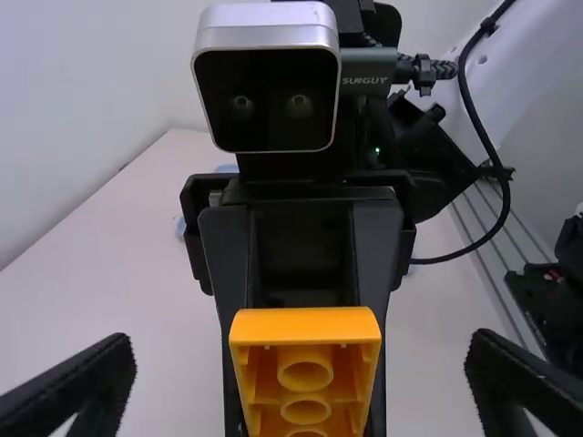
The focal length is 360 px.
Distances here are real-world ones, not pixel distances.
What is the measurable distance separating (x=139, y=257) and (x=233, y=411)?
18.39 inches

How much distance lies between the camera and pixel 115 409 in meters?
0.086

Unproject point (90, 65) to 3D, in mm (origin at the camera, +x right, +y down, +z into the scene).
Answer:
(-351, -264, 591)

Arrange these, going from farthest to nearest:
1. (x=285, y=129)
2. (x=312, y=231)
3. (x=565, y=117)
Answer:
(x=565, y=117)
(x=312, y=231)
(x=285, y=129)

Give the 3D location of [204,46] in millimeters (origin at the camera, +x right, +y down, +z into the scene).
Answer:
(-25, -46, 92)

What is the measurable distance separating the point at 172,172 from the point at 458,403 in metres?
0.631

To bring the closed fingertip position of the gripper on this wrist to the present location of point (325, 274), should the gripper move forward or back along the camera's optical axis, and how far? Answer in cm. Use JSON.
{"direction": "forward", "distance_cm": 6.0}

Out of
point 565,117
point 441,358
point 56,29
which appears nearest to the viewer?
point 441,358

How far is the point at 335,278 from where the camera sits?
0.514 ft

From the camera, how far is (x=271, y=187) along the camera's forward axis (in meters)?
0.146

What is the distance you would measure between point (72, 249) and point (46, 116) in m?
0.200

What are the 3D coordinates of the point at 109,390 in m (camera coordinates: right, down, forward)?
(-0.045, 0.040, 0.084)

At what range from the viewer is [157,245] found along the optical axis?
53.5 cm

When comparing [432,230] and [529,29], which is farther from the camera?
[432,230]

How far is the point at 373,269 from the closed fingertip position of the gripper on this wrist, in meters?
0.038

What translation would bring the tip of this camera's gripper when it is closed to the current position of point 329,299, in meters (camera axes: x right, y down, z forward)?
(0.013, 0.000, 0.062)

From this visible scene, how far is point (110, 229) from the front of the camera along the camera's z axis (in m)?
0.552

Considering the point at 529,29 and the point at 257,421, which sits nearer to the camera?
the point at 257,421

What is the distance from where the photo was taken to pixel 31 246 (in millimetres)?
522

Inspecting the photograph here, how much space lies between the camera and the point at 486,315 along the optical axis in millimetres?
497

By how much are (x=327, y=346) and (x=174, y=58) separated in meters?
0.890

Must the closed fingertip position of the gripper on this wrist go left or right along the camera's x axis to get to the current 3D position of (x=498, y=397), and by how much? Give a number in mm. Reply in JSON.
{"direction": "right", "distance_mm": 46}

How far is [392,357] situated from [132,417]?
0.281m

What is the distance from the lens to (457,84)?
0.701ft

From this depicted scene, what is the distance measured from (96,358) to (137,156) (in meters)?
0.791

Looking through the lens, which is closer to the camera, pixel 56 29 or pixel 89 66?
pixel 56 29

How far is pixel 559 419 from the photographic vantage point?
6.3cm
